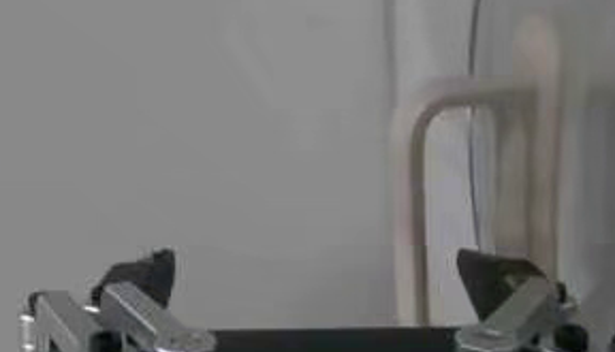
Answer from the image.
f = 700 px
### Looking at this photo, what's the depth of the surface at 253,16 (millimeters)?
562

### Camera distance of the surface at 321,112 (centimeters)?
58.7

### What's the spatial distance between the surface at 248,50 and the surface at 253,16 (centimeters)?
2.8

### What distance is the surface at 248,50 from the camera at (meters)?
0.569

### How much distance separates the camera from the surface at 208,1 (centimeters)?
55.7

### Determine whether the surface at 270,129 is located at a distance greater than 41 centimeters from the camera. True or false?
True

